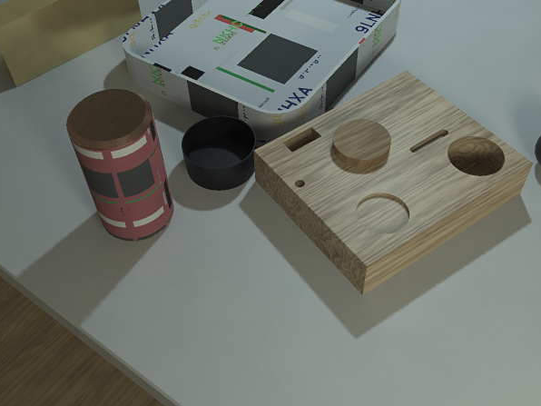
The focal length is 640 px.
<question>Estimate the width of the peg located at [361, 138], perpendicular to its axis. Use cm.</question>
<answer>roughly 4.9 cm</answer>
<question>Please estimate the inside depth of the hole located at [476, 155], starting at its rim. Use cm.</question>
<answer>roughly 3.2 cm</answer>
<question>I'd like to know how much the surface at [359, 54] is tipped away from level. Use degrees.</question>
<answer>roughly 90 degrees</answer>
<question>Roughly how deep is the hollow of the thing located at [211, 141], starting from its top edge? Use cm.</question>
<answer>roughly 2.6 cm</answer>
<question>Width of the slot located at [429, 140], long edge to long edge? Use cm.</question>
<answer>roughly 0.7 cm</answer>
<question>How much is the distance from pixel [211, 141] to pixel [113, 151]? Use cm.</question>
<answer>roughly 17.1 cm</answer>
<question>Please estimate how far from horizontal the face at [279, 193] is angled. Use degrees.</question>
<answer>roughly 90 degrees</answer>
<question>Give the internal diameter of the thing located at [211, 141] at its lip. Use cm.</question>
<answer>roughly 6.7 cm</answer>
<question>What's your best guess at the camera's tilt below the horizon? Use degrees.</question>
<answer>roughly 50 degrees</answer>
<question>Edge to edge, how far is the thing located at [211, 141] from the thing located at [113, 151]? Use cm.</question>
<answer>roughly 2.7 cm</answer>
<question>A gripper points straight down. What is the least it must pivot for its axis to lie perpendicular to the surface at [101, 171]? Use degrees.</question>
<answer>roughly 90 degrees</answer>
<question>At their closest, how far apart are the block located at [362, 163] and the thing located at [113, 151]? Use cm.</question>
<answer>roughly 7.9 cm</answer>
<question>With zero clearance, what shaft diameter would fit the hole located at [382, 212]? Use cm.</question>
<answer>roughly 4.2 cm</answer>
